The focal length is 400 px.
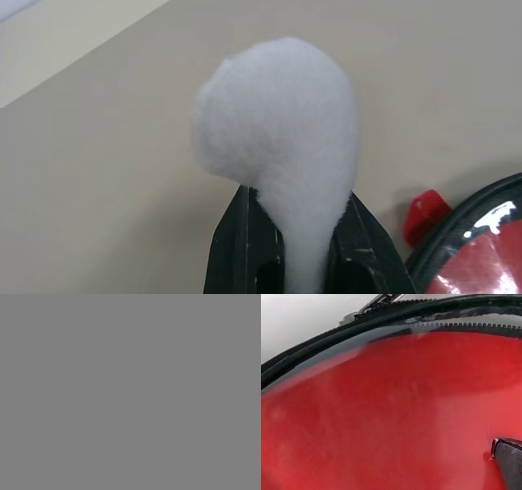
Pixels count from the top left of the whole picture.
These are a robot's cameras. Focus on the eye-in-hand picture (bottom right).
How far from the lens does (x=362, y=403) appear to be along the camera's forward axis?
11.2 centimetres

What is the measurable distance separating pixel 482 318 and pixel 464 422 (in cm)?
4.8

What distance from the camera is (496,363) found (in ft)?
0.415

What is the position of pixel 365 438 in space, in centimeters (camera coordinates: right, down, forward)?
(-0.7, 1.3, 10.7)

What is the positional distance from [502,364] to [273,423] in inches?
2.78

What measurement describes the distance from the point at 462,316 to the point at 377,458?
64 mm

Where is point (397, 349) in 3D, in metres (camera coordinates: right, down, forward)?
(0.001, -0.013, 0.125)

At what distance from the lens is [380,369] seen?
4.70 inches

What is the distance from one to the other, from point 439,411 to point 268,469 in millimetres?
50

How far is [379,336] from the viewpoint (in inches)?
5.21

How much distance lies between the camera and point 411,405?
11.4 cm

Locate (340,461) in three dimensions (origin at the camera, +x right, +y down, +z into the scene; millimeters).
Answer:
(-13, 18, 102)

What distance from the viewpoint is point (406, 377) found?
0.119 metres

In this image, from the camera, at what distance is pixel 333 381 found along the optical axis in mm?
115

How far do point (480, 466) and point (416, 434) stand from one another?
0.018m

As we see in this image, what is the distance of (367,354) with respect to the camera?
122 millimetres

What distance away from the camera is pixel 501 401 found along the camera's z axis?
0.120 meters
